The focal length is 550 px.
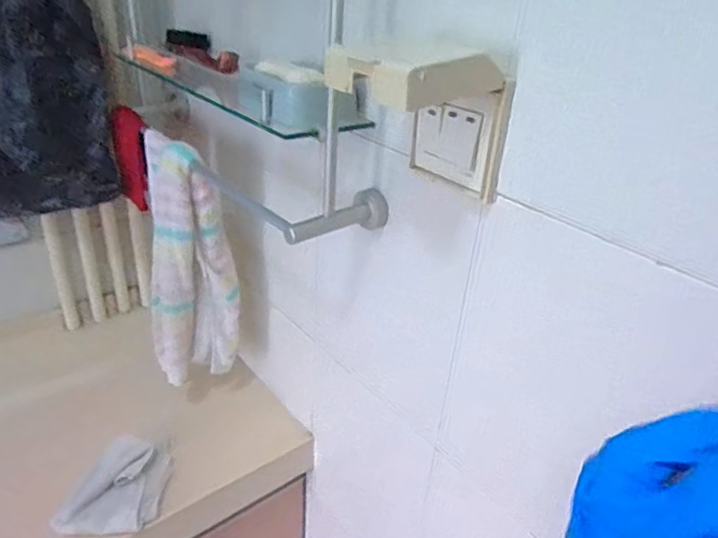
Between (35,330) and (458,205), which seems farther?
(35,330)

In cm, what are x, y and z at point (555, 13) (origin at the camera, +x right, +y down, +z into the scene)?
(15.1, -19.7, 42.8)

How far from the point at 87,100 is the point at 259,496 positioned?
71.2 centimetres

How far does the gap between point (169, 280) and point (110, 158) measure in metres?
0.294

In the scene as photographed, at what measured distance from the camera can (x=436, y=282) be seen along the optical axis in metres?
0.587

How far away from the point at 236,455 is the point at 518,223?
770 millimetres

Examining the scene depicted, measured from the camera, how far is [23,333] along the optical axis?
111.2cm

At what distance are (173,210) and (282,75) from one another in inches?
11.81

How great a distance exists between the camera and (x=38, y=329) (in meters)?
1.130

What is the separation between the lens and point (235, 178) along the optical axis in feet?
3.092

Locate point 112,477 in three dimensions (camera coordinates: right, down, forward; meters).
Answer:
(-0.357, 0.302, 0.800)

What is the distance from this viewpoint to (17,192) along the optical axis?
97.9cm

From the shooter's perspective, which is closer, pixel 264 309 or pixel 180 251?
pixel 180 251

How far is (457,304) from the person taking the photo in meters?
0.566

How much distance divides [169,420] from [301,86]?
67.8cm

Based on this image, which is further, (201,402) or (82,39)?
(201,402)

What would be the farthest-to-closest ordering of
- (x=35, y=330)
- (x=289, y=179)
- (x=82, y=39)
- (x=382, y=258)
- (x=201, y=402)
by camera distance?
1. (x=35, y=330)
2. (x=201, y=402)
3. (x=82, y=39)
4. (x=289, y=179)
5. (x=382, y=258)

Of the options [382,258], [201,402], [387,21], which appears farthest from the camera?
[201,402]

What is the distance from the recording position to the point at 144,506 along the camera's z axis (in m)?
0.761

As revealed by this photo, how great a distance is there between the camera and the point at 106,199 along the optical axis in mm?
1055

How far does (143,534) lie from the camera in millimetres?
776

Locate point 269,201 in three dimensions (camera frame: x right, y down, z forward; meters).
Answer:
(-0.135, -0.103, 0.838)

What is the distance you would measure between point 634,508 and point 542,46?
0.362 meters
